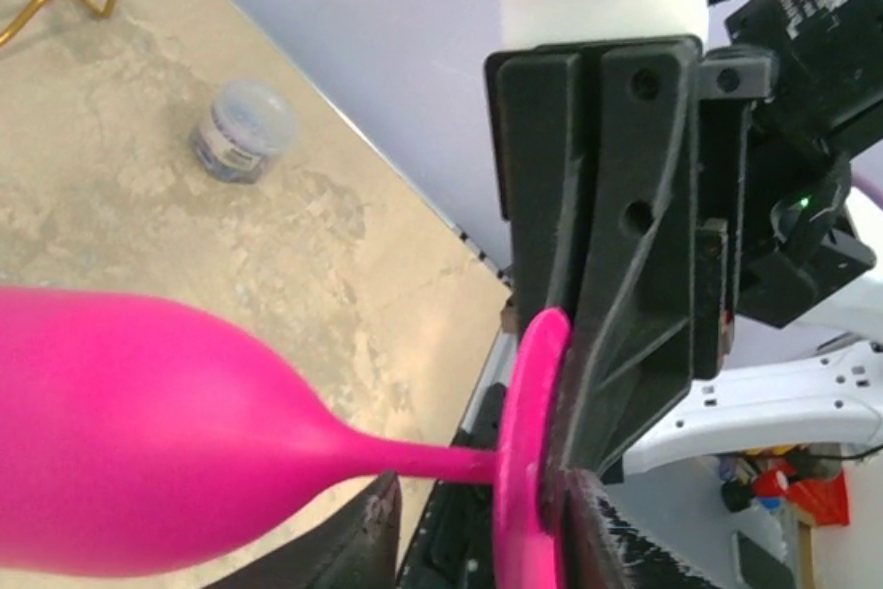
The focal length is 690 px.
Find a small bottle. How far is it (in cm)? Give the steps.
Location: (245, 128)
Edges: (213, 176), (274, 91)
Span in pixels = √((274 - 213)² + (176 - 91)²) = 105 px
Physical span ≈ 7.9 cm
Depth = focal length × physical span / span in pixels = 690 × 7.9 / 105 = 51.9 cm
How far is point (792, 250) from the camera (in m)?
0.286
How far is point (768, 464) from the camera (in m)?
0.906
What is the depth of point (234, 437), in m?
0.160
